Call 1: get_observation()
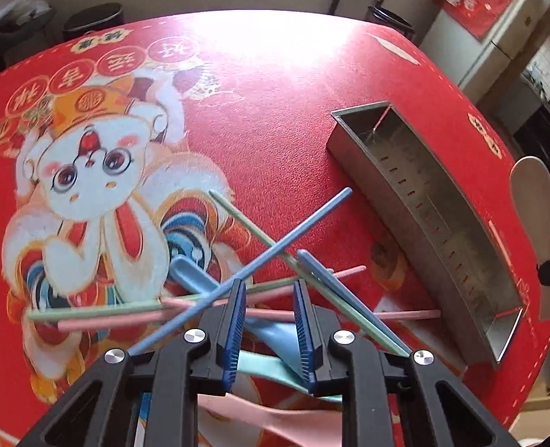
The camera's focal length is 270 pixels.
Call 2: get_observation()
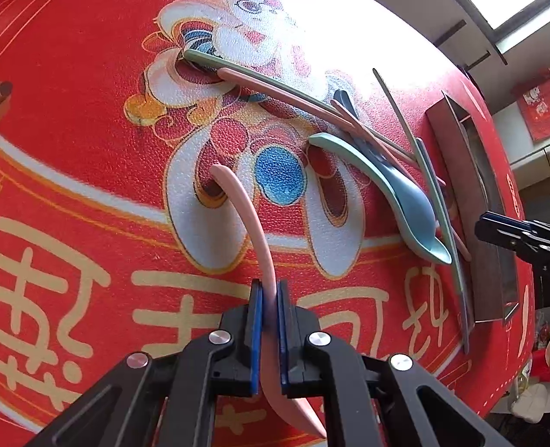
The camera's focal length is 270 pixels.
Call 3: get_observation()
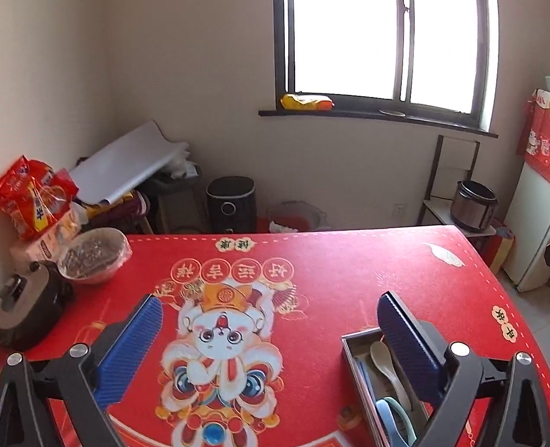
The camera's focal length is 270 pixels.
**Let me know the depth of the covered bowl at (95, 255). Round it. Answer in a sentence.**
It's roughly 54 cm from the lens.

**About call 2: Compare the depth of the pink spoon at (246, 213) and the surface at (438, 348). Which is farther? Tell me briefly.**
The surface at (438, 348), by depth.

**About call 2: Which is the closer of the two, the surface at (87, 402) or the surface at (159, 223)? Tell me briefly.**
the surface at (87, 402)

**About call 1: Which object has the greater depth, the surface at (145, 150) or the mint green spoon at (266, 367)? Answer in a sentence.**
The surface at (145, 150) is further.

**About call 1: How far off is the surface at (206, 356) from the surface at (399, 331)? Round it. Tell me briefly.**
Best guess: 18 cm.

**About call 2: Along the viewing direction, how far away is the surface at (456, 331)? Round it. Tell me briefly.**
Roughly 20 cm from the viewpoint.

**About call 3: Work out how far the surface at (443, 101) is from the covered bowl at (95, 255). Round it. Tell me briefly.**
About 190 cm.

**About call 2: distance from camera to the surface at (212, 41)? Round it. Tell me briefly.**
Estimated at 17 cm.

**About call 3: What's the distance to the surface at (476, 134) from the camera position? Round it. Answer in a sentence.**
It's roughly 127 cm from the lens.

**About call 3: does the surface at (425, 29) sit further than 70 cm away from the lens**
yes

